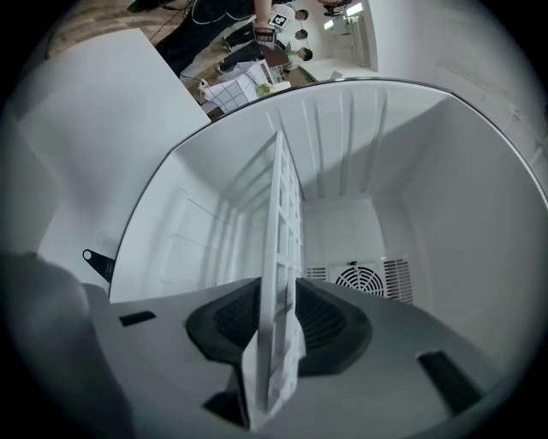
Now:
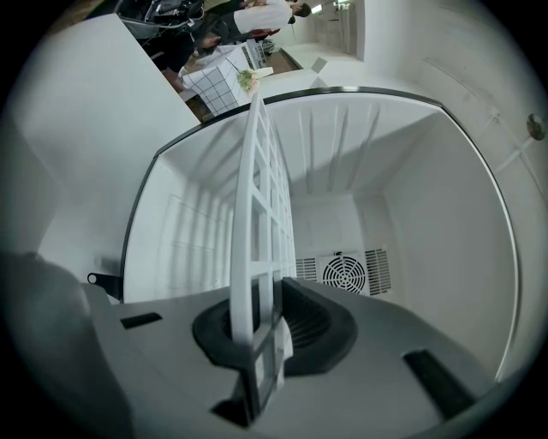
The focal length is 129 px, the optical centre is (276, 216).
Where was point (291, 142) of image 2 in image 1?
[298, 137]
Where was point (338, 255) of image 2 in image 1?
[352, 265]
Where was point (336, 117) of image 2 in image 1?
[341, 107]
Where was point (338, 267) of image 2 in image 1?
[352, 279]
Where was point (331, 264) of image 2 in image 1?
[344, 275]
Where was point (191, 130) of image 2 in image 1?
[202, 126]
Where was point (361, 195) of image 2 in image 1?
[378, 199]
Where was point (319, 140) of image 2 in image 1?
[327, 134]
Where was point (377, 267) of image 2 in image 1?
[397, 281]
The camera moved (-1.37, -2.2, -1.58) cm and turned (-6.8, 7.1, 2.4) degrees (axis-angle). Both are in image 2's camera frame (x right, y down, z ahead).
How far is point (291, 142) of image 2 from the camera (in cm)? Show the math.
Same point in image 1: (298, 137)
Lens distortion: too large to triangulate
Estimated depth ≈ 14.9 cm
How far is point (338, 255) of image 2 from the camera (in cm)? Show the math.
Same point in image 1: (352, 265)
Lens distortion: too large to triangulate
Estimated depth ≈ 23.5 cm
